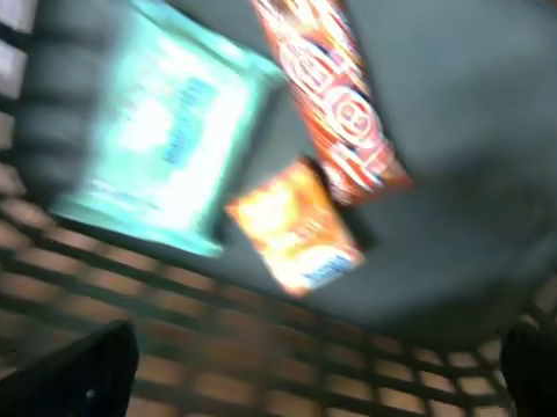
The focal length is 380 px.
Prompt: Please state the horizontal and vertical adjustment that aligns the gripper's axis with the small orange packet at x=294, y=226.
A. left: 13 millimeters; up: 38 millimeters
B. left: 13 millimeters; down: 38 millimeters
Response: B

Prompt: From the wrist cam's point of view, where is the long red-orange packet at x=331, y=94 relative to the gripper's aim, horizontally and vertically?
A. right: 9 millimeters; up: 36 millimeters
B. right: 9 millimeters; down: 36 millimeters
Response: A

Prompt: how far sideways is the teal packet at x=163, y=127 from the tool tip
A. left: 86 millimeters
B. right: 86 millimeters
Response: A

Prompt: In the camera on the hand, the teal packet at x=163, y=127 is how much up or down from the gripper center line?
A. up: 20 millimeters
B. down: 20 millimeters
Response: A

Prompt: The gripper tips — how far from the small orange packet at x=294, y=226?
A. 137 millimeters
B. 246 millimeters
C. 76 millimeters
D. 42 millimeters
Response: A

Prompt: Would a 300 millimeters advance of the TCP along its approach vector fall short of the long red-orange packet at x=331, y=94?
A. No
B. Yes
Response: A

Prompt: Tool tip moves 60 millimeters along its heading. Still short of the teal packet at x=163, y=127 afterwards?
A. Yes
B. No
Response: A

